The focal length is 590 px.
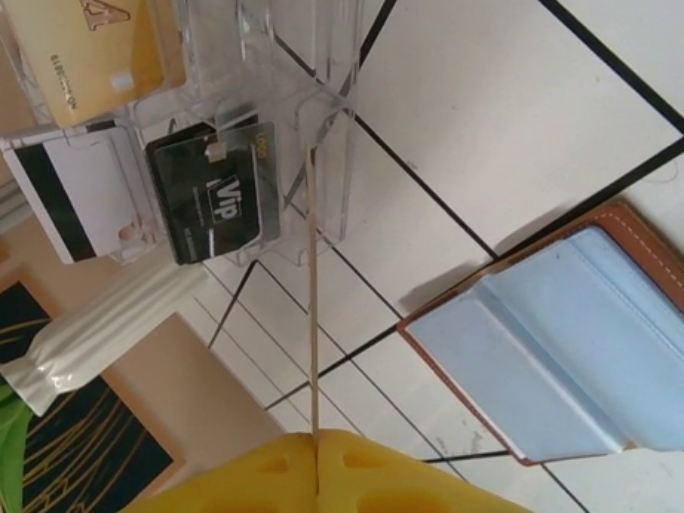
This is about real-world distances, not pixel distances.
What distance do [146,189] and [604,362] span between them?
0.216 meters

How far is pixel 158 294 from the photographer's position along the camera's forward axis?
503 millimetres

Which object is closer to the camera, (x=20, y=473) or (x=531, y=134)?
(x=531, y=134)

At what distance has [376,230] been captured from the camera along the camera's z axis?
305mm

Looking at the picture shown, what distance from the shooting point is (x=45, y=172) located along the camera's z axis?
26.0 centimetres

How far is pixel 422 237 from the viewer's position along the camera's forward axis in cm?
28.3

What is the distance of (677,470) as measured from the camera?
263 mm

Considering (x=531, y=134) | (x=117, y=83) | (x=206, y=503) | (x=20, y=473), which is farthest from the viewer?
(x=20, y=473)

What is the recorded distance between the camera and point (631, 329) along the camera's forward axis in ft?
0.709

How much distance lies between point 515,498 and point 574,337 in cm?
19.8

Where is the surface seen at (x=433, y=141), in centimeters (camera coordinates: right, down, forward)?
(3.7, -4.6, 23.8)

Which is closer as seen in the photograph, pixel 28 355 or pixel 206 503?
pixel 206 503

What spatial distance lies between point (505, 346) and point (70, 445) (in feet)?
1.979

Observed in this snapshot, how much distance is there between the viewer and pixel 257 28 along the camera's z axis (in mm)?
258

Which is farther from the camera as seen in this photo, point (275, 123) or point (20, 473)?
point (20, 473)

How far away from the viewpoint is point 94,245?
12.14 inches

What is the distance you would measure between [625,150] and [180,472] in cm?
66.3

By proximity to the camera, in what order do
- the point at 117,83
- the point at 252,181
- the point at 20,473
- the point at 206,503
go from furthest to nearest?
the point at 20,473 → the point at 252,181 → the point at 117,83 → the point at 206,503

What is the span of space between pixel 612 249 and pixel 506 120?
0.185 ft

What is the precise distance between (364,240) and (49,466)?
56.0 centimetres

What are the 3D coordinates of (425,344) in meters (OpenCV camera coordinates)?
(0.044, 0.047, 0.315)

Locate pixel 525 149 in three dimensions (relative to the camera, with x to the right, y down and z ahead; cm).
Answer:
(6.5, -3.8, 21.0)

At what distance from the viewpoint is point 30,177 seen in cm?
26.0
